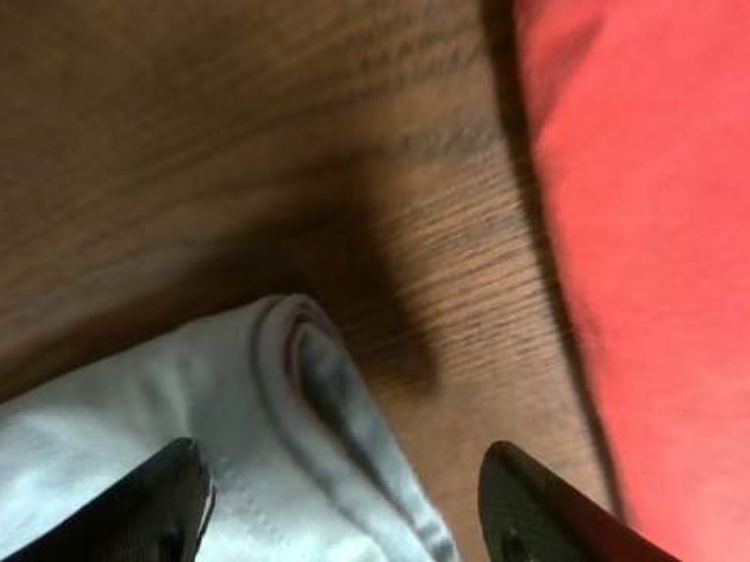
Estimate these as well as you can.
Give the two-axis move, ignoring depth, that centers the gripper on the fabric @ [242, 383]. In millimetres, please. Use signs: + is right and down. -18, -16
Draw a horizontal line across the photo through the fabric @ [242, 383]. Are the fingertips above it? no
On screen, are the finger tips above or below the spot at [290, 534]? above
